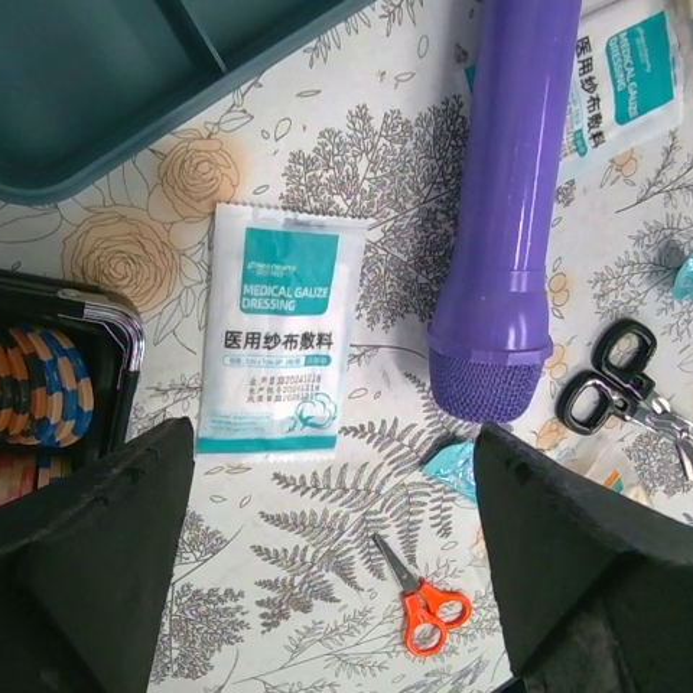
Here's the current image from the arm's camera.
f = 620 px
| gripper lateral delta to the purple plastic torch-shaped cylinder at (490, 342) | Right by 58 mm |
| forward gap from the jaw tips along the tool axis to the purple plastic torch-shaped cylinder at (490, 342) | 68 mm |
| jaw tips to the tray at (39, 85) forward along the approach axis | 101 mm |
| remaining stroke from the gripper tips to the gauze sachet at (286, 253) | 95 mm |
